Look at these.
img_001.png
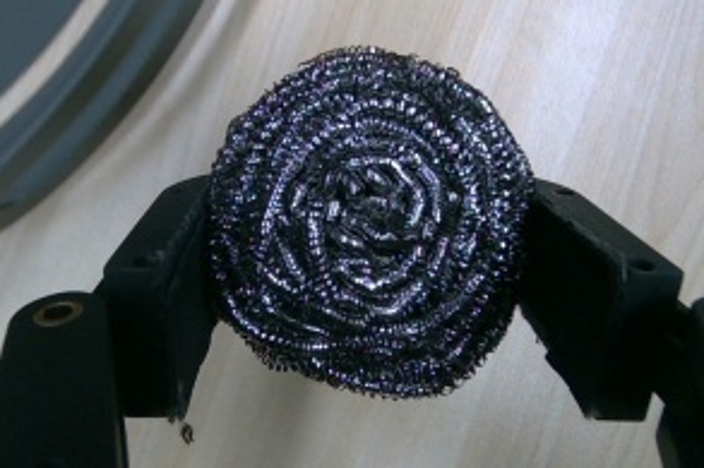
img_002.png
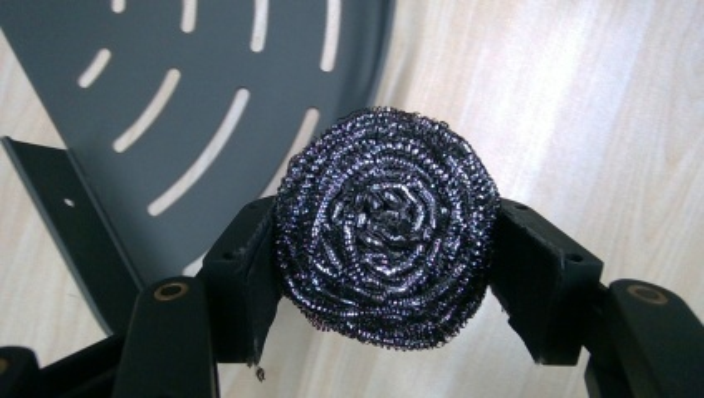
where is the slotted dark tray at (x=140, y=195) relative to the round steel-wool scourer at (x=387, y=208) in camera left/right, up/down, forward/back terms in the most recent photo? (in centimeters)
Left by 12.6 centimetres, up by 0.5 centimetres, forward by 11.5 centimetres

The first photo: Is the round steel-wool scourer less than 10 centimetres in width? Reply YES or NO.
YES

